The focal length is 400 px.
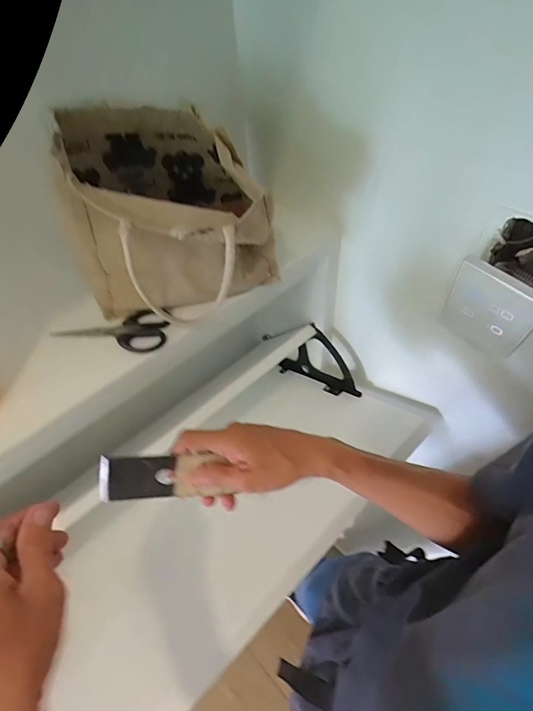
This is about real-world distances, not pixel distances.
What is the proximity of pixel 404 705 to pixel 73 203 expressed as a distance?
0.482 meters

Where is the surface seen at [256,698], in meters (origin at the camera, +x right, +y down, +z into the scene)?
(-0.027, 0.918, 1.067)

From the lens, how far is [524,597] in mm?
201

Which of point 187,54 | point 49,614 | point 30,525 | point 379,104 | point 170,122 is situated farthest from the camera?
point 187,54

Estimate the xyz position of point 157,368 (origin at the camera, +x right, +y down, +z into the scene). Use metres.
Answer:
(-0.123, 0.014, 0.450)

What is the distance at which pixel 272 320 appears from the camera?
67.7cm

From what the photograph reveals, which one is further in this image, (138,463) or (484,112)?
(138,463)

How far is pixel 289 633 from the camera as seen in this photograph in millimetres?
1181

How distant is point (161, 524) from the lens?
1.706ft

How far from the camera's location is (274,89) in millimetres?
468

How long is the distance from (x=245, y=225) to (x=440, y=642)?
0.343 meters

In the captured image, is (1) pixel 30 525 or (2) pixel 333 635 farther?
(2) pixel 333 635

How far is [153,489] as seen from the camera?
1.257 feet

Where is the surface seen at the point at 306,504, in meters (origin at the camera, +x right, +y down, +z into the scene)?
(0.052, 0.196, 0.526)

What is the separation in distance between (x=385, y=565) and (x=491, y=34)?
474 millimetres

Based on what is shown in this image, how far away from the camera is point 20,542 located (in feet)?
0.875

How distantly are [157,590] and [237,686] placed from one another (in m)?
0.861

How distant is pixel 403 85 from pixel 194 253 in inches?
8.80

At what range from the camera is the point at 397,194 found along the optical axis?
0.471m

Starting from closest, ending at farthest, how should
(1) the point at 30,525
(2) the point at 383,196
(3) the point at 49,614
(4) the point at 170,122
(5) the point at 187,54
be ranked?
(3) the point at 49,614
(1) the point at 30,525
(4) the point at 170,122
(2) the point at 383,196
(5) the point at 187,54

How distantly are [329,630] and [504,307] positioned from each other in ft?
1.309

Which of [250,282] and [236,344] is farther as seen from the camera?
[236,344]

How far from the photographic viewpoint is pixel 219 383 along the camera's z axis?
73.7 centimetres
